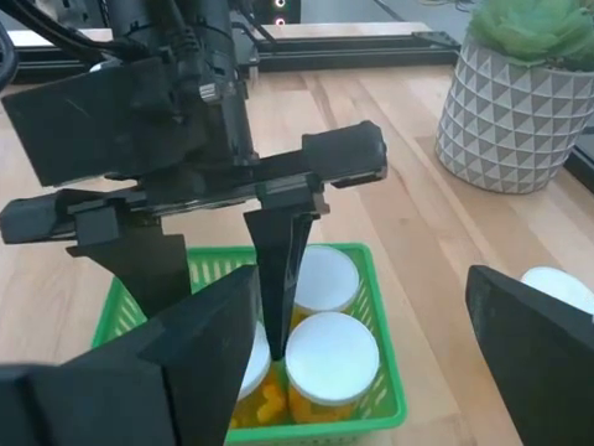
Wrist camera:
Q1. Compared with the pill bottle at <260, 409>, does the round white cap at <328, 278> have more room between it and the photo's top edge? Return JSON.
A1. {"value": "no"}

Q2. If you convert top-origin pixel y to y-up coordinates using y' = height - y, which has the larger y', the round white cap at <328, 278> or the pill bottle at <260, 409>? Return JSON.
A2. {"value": "the round white cap"}

